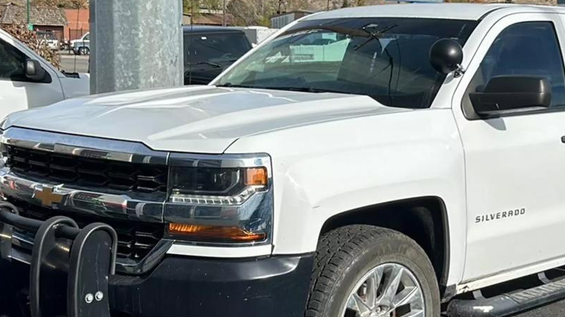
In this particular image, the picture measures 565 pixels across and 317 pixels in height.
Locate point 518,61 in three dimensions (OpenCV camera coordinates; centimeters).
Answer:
(126, -52, 542)

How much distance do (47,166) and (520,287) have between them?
2914 mm

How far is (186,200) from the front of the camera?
159 inches

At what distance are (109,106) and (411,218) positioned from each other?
150 cm

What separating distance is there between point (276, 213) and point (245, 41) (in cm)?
1217

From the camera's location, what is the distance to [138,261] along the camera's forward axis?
4.17m

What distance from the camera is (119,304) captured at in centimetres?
408

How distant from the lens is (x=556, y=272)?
6.17 m

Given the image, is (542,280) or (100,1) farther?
(100,1)

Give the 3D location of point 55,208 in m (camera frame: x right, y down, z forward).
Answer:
(-0.97, 0.22, 4.54)

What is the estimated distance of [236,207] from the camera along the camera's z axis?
3963 millimetres

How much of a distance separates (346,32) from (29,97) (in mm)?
5158

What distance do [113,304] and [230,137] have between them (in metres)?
0.80

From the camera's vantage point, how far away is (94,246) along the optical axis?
13.2 ft

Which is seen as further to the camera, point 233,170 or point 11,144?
point 11,144

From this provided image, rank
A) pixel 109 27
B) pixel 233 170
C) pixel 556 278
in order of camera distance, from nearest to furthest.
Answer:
pixel 233 170 → pixel 556 278 → pixel 109 27

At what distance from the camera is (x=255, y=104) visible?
4.84 metres

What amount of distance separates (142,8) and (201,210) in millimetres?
4807

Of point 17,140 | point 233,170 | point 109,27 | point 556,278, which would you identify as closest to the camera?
point 233,170

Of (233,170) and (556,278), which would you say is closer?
(233,170)

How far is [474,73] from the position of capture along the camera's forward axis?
16.6 feet

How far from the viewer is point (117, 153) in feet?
13.8

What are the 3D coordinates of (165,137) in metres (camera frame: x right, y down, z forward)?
(-0.47, -0.08, 4.18)
